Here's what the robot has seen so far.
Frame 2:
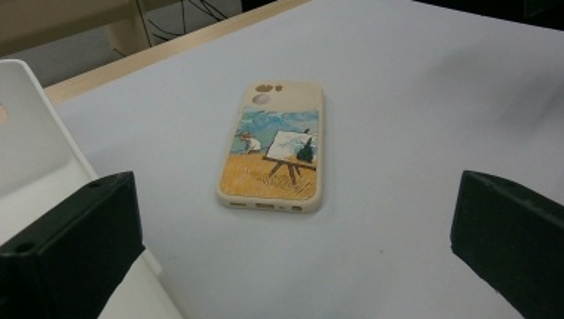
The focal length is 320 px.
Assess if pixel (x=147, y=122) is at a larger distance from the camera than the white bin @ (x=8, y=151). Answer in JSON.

{"value": true}

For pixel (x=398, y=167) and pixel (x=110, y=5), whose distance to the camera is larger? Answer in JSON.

{"value": "pixel (x=110, y=5)"}

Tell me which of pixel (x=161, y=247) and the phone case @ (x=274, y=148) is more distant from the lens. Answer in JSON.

{"value": "phone case @ (x=274, y=148)"}

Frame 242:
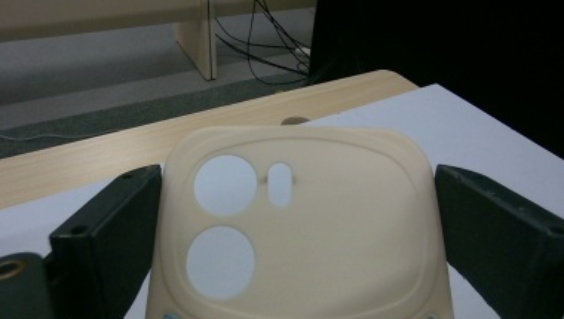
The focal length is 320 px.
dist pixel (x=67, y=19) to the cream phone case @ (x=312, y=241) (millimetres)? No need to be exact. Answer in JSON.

{"value_mm": 1559}

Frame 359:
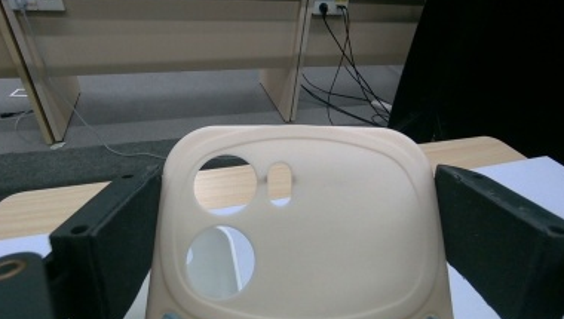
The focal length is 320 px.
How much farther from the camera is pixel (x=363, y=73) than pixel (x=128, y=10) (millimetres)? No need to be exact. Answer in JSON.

{"value_mm": 1161}

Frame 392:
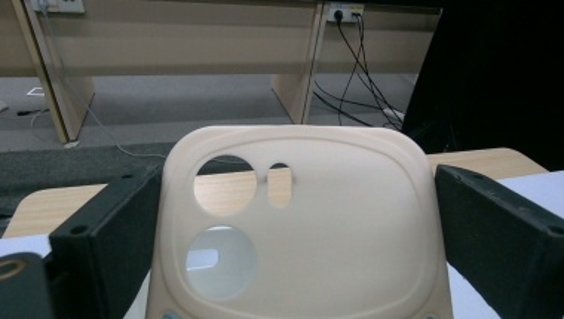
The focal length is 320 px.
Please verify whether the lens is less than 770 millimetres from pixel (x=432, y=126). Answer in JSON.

{"value": false}

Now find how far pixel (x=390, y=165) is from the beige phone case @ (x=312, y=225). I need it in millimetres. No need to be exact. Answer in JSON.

{"value_mm": 29}

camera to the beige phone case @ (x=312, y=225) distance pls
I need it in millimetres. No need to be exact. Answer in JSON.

{"value_mm": 91}

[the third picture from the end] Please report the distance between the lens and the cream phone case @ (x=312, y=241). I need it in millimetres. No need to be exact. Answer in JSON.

{"value_mm": 87}

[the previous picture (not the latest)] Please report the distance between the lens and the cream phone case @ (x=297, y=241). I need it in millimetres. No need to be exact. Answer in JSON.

{"value_mm": 91}

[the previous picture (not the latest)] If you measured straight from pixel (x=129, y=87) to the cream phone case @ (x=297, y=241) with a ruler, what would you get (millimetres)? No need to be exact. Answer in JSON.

{"value_mm": 2220}

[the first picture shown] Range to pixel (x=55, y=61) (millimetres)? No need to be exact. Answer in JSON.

{"value_mm": 1899}

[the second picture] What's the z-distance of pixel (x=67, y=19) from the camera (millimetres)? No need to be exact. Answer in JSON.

{"value_mm": 1246}

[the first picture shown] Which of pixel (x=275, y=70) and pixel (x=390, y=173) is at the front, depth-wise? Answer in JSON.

{"value": "pixel (x=390, y=173)"}

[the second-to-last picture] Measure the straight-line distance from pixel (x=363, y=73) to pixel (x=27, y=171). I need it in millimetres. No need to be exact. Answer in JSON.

{"value_mm": 2163}

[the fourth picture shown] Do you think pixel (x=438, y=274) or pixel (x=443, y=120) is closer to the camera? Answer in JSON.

{"value": "pixel (x=438, y=274)"}

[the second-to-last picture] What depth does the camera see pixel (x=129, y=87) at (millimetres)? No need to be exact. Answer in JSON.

{"value_mm": 2022}

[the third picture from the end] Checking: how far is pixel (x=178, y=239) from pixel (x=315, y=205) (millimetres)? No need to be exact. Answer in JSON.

{"value_mm": 38}

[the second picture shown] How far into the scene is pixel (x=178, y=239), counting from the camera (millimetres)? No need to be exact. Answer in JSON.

{"value_mm": 87}

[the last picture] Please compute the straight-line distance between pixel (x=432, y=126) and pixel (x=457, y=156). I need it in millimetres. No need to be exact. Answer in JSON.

{"value_mm": 932}

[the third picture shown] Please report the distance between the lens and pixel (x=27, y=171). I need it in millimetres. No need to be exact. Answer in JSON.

{"value_mm": 1324}

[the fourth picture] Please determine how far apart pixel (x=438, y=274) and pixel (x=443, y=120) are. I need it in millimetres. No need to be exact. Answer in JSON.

{"value_mm": 1466}

